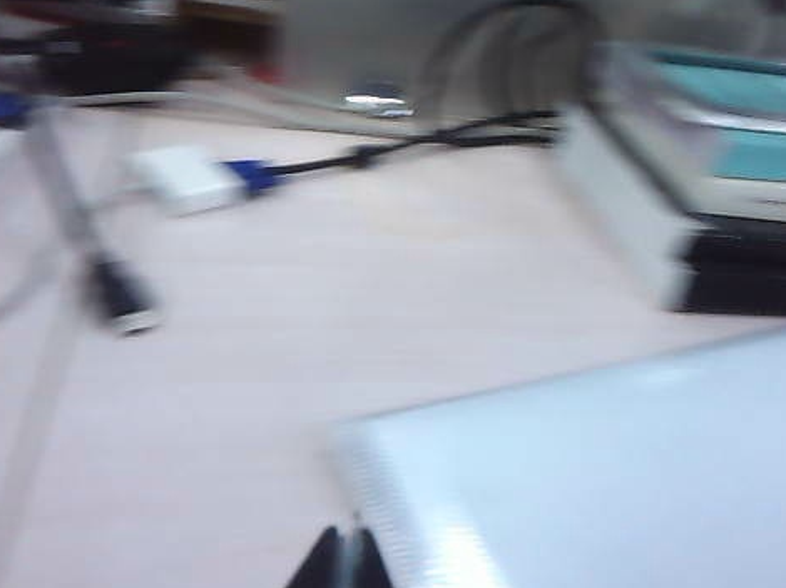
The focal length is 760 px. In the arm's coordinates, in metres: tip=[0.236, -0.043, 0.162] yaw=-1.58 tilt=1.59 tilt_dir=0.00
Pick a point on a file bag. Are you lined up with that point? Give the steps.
File bag: pixel (674, 501)
Going straight down, the gripper lands: below the image
Error right in the image ≈ 0.135 m
Error up in the image ≈ 0.167 m
Image right, in the arm's axes = (cos(yaw), sin(yaw)) = (cos(-1.58), sin(-1.58)) = (-0.009, -1.000)
Image up, in the arm's axes = (-sin(yaw), cos(yaw)) = (1.000, -0.009)
Move = error right × image right + error up × image up = 0.135 × (-0.009, -1.000) + 0.167 × (1.000, -0.009) = (0.166, -0.137) m
Goal = tip + move = (0.236, -0.043) + (0.166, -0.137) = (0.402, -0.180) m
Length of the move = √(0.166² + (-0.137)²) = 0.215 m
Lined up (within 0.02 m)? 0.215 ≥ 0.02, so no
